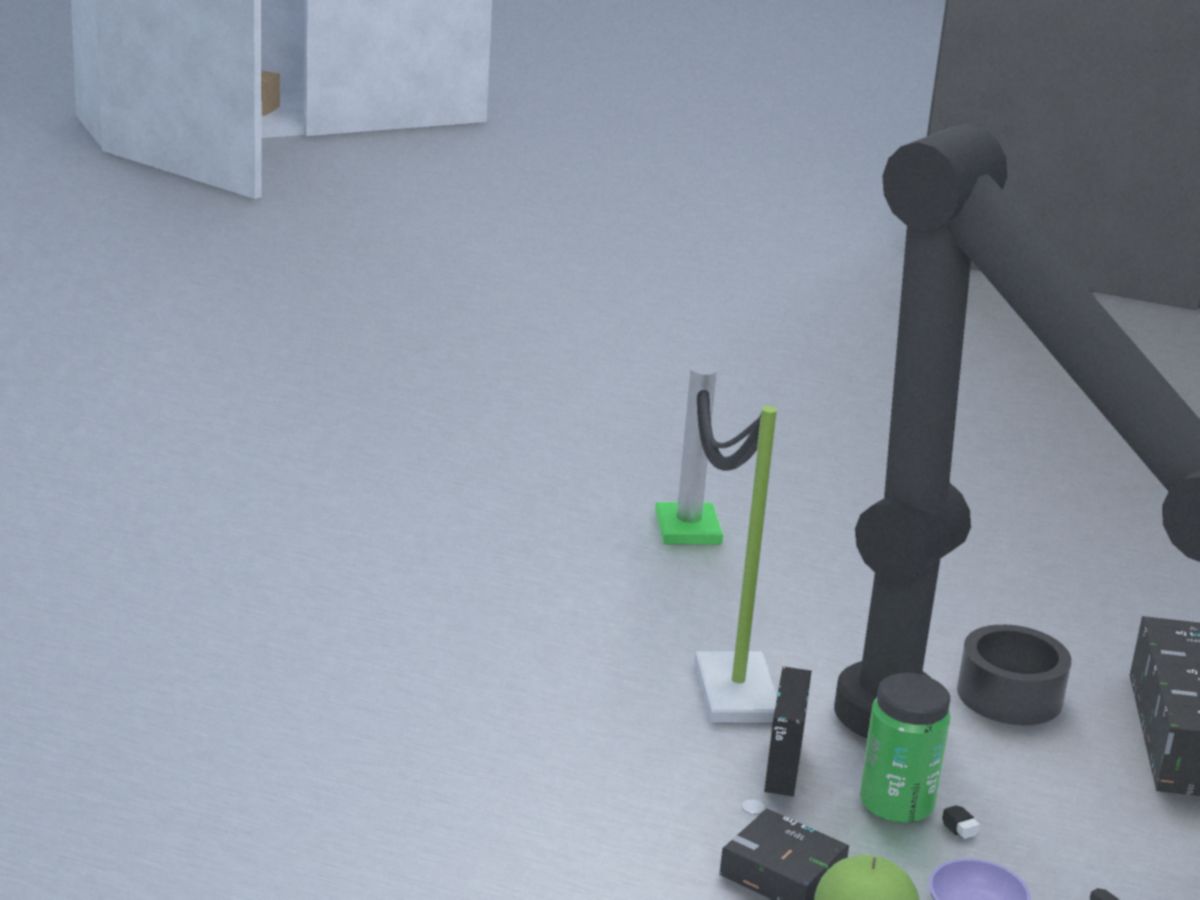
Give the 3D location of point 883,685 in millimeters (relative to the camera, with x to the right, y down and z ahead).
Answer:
(237, 197, 1745)

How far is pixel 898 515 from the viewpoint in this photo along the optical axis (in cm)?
178.4

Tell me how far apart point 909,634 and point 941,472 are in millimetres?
158

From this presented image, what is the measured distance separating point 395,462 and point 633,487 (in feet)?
0.867

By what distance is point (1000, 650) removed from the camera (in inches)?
78.02

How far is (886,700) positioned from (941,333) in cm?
30.6

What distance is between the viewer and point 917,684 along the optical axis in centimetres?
175.0

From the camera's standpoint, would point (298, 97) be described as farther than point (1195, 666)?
Yes

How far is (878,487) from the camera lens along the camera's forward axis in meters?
2.331

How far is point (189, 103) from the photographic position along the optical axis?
303.0cm

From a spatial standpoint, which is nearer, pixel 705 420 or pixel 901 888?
pixel 901 888

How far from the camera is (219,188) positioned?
306.0cm

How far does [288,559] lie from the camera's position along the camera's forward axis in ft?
6.882

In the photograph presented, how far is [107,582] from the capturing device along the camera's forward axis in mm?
2033

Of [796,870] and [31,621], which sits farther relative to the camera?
[31,621]

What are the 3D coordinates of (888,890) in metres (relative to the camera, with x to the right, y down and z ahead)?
(0.217, 0.331, 1.571)

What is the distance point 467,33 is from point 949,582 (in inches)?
60.94

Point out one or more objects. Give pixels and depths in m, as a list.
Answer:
- box (780, 857): 1.667 m
- jar (905, 748): 1.728 m
